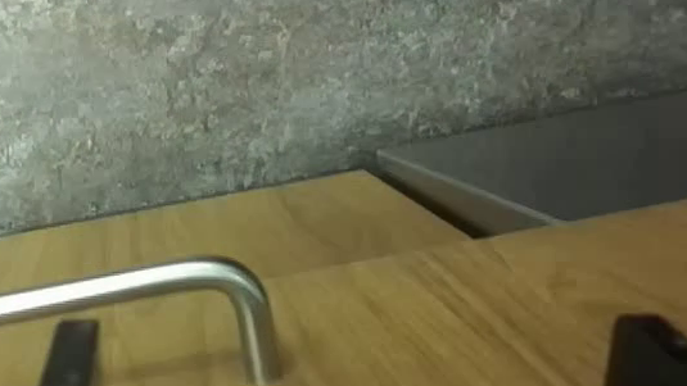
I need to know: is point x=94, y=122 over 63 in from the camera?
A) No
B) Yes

A)

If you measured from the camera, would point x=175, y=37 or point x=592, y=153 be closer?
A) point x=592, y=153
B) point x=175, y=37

A)

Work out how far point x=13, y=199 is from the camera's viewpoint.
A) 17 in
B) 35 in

B)

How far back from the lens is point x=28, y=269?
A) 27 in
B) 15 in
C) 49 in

A)

